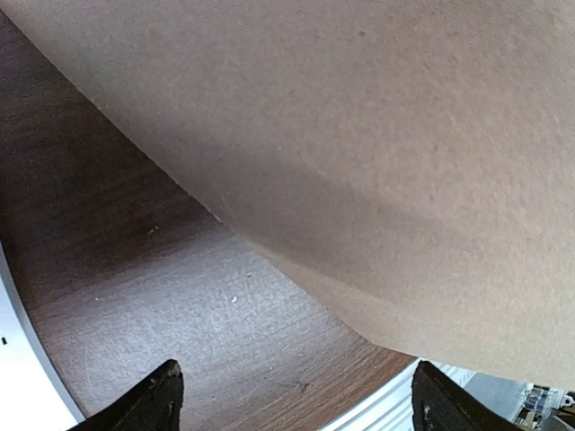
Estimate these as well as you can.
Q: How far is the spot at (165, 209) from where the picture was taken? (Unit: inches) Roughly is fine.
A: 7 inches
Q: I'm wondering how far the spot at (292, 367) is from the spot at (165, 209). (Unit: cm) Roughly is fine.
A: 15 centimetres
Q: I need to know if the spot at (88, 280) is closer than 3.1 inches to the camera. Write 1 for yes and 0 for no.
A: 0
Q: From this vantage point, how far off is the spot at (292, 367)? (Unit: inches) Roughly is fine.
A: 9 inches
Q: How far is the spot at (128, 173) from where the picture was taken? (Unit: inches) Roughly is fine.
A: 6 inches
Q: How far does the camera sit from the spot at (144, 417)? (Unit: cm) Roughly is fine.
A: 6 centimetres
